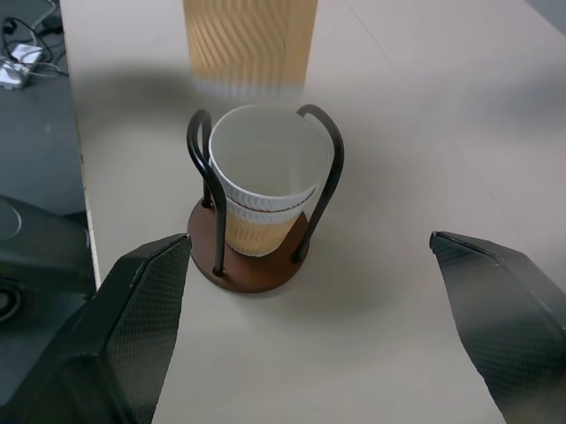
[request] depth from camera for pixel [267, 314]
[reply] Around 0.275 m.
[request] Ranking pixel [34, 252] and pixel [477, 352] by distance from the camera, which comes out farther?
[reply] Pixel [34, 252] is farther.
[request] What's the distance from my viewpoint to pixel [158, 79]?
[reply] Depth: 0.385 m.
